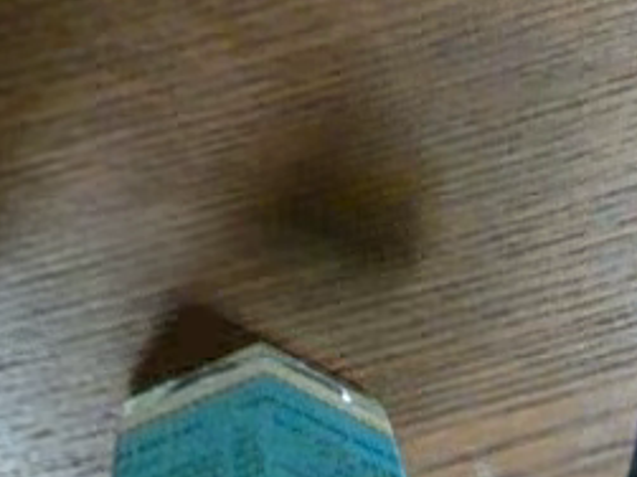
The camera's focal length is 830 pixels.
- How far into the scene is pixel column 458, row 8, counting from the camera?
A: 9.7 centimetres
B: 2.5 centimetres
C: 4.9 centimetres
- A
- What's the depth to the teal label at column 260, row 470?
A: 4.6 centimetres
B: 2.3 centimetres
C: 9.4 centimetres
- C
- Depth to pixel column 475, row 366, please.
A: 8.7 centimetres
B: 6.1 centimetres
C: 12.4 centimetres
D: 17.6 centimetres
- C
- In this picture, how far from the camera is pixel column 62, row 353?
A: 17.3 centimetres
B: 11.4 centimetres
- B
- What's the range from the camera to pixel column 105, row 59?
A: 14.5 centimetres
B: 9.4 centimetres
- B
- Give me the range from the camera to pixel column 501, row 115.
A: 10.4 centimetres
B: 5.8 centimetres
- A
- Pixel column 214, row 249 is how far from the camera?
A: 10.9 centimetres
B: 21.4 centimetres
- A
- Camera-to-pixel column 620, row 374 range?
A: 18.5 centimetres
B: 26.9 centimetres
C: 8.8 centimetres
D: 12.8 centimetres
- D
